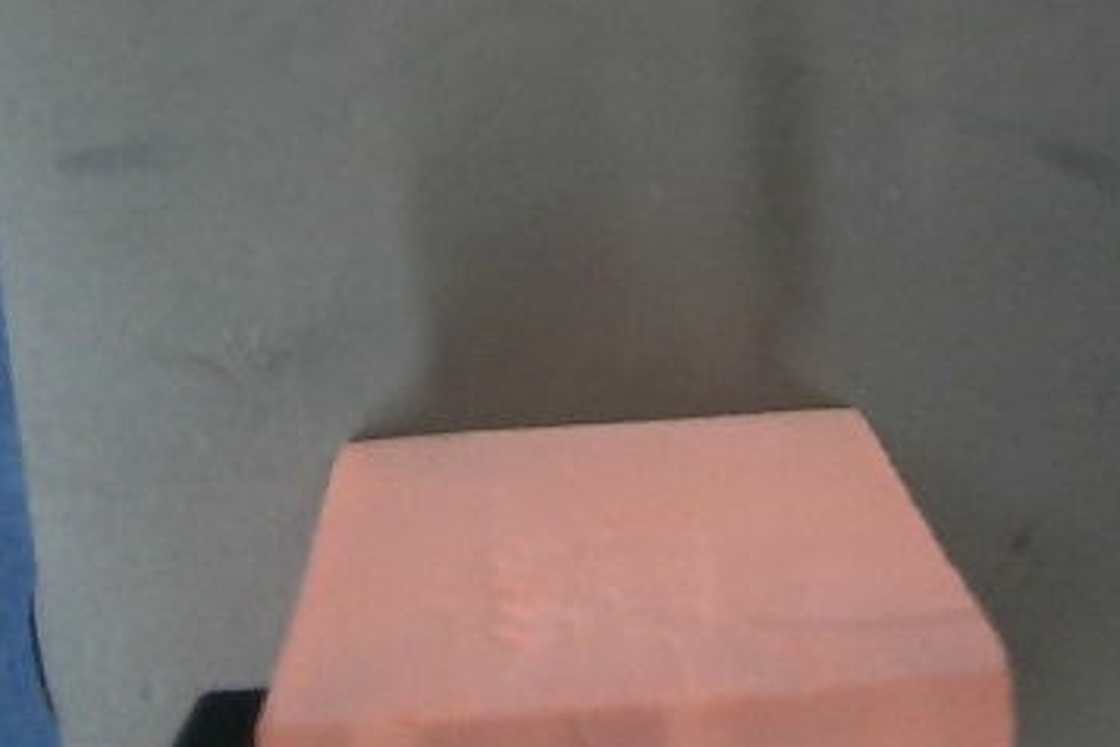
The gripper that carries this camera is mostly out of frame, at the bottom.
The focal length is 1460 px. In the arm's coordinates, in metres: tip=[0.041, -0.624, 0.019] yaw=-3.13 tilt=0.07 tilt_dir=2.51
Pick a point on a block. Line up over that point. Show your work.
Block: pixel (647, 688)
Spot straight below the gripper: (693, 628)
Gap right in the image: about -0.010 m
Gap up in the image: about 0.024 m, ignoring height (the point only appears below the landing spot because of the viewpoint)
Image right, in the arm's axes = (cos(yaw), sin(yaw)) = (cos(-3.13), sin(-3.13)) = (-1.000, -0.012)
Image up, in the arm's axes = (-sin(yaw), cos(yaw)) = (0.012, -1.000)
Move = gap right * image right + gap up * image up = -0.010 * (-1.000, -0.012) + 0.024 * (0.012, -1.000) = (0.010, -0.024) m
New position = tip + move = (0.041, -0.624) + (0.010, -0.024) = (0.051, -0.648) m
Length of the move = sqrt(0.010^2 + (-0.024)^2) = 0.026 m
Already lined up (within 0.02 m)? 0.026 >= 0.02, so no
